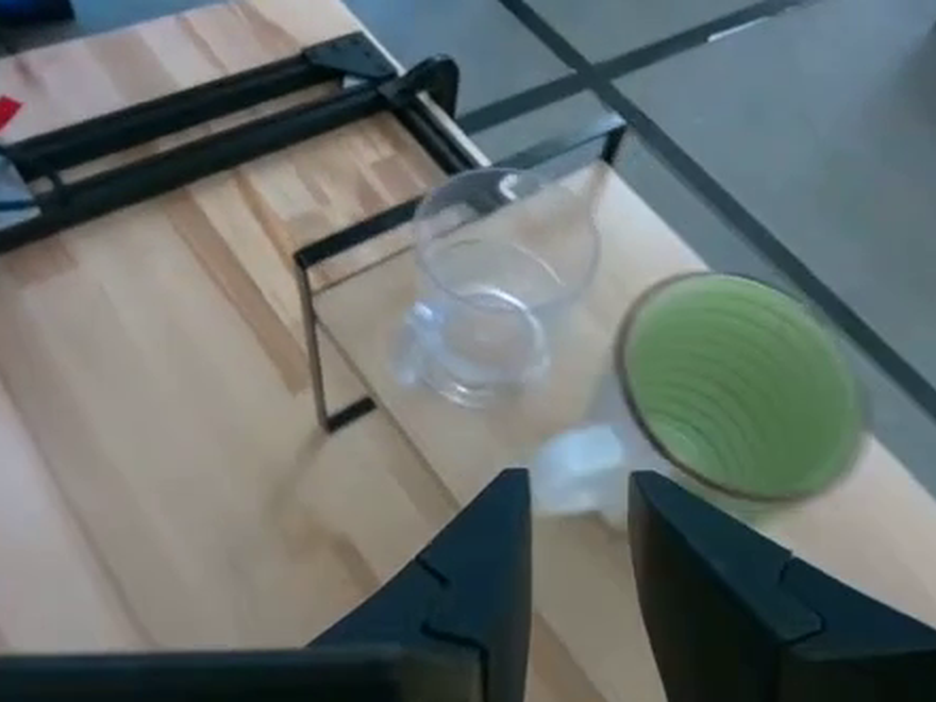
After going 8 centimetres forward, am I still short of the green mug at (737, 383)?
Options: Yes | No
Yes
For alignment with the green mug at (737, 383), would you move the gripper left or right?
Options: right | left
right
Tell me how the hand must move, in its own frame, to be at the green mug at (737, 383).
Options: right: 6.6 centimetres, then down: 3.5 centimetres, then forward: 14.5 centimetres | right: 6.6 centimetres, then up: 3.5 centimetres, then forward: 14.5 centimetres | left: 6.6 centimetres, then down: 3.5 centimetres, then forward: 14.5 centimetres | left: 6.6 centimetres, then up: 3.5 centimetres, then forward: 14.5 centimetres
right: 6.6 centimetres, then down: 3.5 centimetres, then forward: 14.5 centimetres
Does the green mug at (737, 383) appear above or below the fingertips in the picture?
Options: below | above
above
